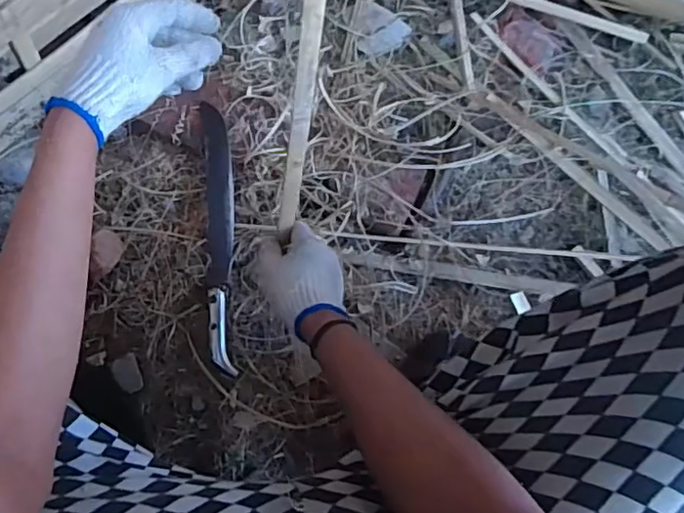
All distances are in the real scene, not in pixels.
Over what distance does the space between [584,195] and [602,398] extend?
55.2cm

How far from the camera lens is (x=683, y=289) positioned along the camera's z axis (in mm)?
466

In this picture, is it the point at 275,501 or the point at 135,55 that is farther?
the point at 275,501

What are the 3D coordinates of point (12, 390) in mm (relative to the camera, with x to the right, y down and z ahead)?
(-222, 91, 361)

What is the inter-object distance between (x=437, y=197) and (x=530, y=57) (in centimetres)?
33.0

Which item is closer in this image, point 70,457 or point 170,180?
point 70,457

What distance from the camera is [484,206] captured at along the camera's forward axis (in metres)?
0.935

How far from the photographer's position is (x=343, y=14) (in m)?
1.012

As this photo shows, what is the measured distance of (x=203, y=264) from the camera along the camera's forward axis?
30.90 inches

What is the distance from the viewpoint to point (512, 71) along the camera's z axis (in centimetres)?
101.2

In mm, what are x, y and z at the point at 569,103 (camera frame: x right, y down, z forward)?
(341, -242, 1007)

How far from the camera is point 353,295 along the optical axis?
33.19 inches

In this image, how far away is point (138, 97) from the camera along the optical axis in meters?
0.425

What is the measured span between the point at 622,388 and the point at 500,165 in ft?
1.812

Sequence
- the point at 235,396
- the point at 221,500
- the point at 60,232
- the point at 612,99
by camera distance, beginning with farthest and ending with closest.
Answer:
1. the point at 612,99
2. the point at 235,396
3. the point at 221,500
4. the point at 60,232

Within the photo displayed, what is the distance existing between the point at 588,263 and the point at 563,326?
44.5 centimetres

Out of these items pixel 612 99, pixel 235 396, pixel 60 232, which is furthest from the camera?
pixel 612 99

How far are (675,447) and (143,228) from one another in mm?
637

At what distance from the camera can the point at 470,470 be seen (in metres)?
0.430

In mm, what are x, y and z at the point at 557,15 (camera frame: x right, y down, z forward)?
(351, -411, 1083)

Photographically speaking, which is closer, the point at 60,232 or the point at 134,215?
the point at 60,232

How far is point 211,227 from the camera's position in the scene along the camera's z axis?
2.655ft

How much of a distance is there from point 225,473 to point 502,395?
1.246 feet
